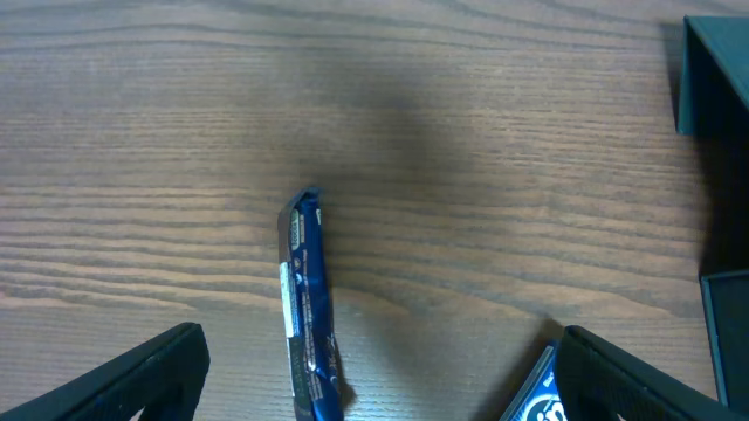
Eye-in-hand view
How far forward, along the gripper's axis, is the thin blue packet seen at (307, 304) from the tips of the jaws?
~3.8 in

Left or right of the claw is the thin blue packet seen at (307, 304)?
left

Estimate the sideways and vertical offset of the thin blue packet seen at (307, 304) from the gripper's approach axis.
left: 1.5 in, down: 2.6 in

